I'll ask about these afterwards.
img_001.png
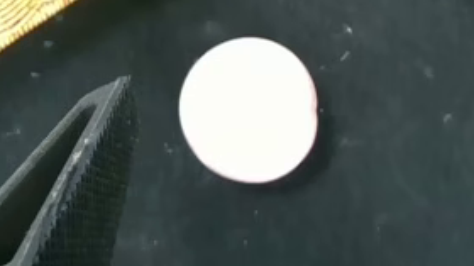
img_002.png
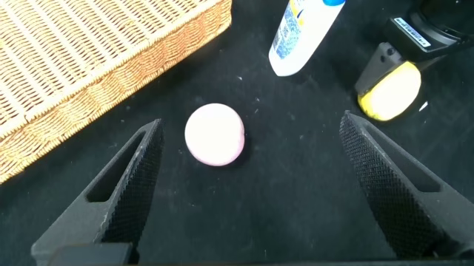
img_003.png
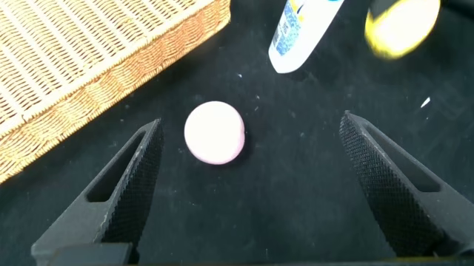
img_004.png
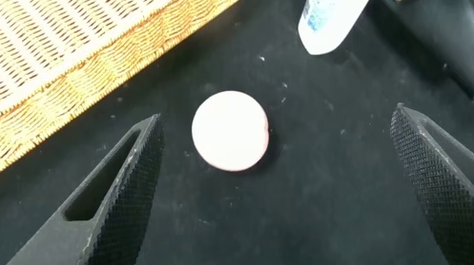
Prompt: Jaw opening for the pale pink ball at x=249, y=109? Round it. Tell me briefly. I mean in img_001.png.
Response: The pale pink ball at x=249, y=109: about 0.06 m.

